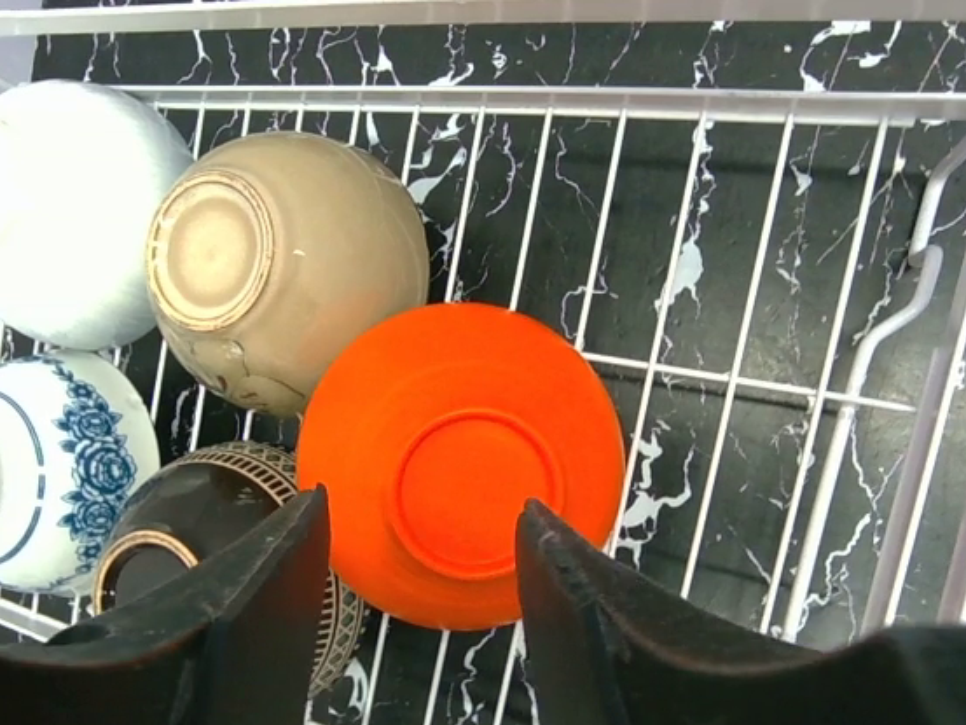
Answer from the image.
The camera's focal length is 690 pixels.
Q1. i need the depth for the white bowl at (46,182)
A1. 25.8 cm

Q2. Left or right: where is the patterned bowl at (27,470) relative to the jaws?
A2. left

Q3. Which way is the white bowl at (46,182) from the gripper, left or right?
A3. left

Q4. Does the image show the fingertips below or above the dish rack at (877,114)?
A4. below

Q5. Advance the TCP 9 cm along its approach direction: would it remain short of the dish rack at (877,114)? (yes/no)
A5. yes

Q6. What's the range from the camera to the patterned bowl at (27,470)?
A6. 27.2 cm

